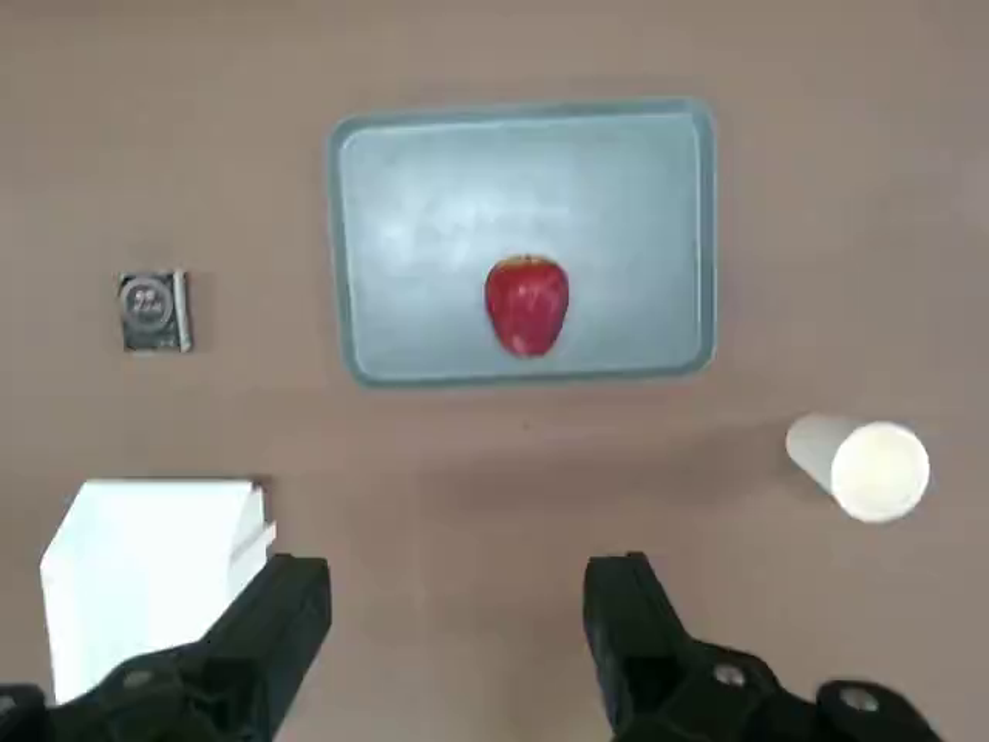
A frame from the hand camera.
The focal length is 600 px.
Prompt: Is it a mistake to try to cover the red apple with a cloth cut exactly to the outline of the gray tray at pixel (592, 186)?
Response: no

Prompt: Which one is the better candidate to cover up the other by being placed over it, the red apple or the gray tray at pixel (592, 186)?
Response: the gray tray

